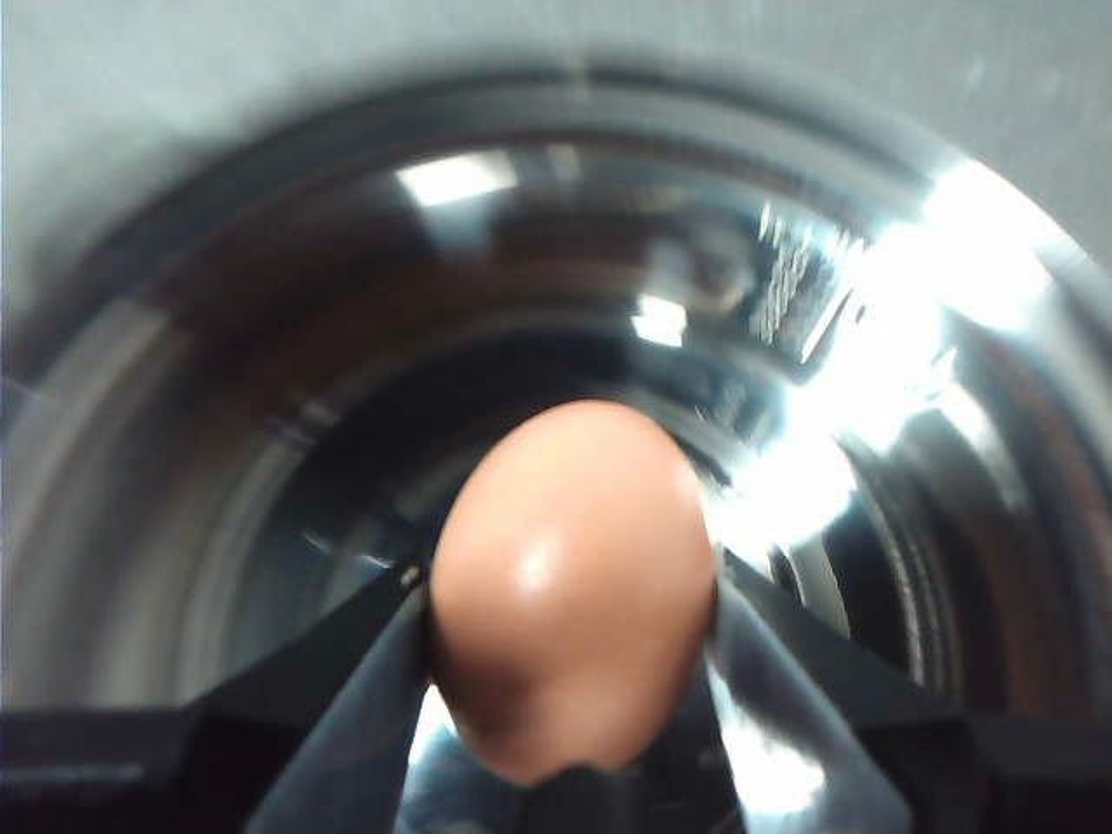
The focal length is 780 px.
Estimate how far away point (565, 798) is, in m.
0.07
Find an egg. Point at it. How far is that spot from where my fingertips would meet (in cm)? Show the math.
Where the fingertips would meet: at (569, 565), depth ≈ 13.4 cm
Egg: at (574, 577), depth ≈ 9.8 cm
Ahead = object depth - fingertip depth = 9.8 - 13.4 = -3.6 cm
Right of the fingertips ≈ 0.1 cm
Down from the fingertips ≈ -0.5 cm
Total distance = √(ahead² + right² + down²) = √((-3.6)² + 0.1² + (-0.5)²) = 3.6 cm
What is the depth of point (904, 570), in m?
0.20
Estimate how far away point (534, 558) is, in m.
0.10
